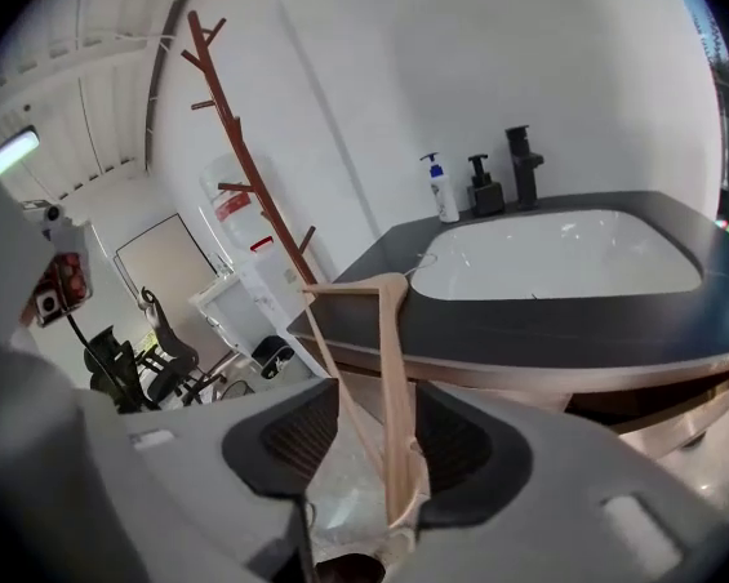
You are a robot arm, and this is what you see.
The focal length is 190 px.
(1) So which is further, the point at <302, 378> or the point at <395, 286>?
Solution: point at <302, 378>
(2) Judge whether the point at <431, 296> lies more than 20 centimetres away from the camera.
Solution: Yes
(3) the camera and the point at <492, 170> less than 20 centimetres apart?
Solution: No
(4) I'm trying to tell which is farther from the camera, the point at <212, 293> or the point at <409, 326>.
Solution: point at <212, 293>
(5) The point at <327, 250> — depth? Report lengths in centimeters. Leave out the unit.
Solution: 87.6
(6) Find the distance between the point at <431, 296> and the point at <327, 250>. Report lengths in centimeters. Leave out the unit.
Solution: 71.2
